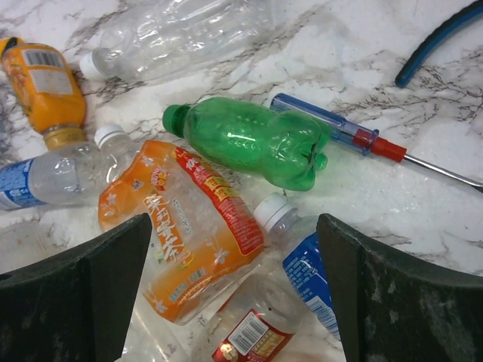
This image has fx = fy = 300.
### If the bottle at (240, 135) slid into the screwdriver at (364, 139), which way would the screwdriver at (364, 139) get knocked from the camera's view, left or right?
Right

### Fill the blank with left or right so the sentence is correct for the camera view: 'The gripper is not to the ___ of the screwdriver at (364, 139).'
Right

